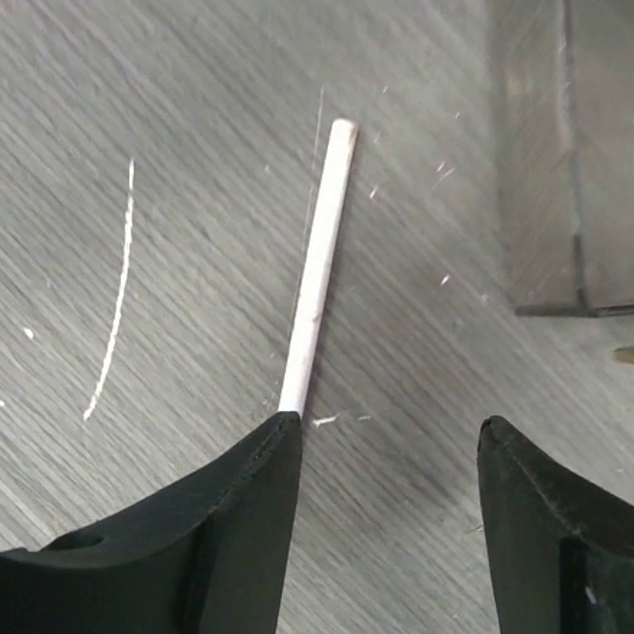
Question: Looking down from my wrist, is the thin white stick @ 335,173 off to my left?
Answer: yes

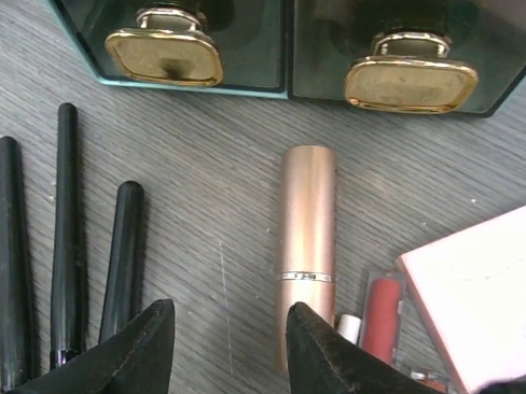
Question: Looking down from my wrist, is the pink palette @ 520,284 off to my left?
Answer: no

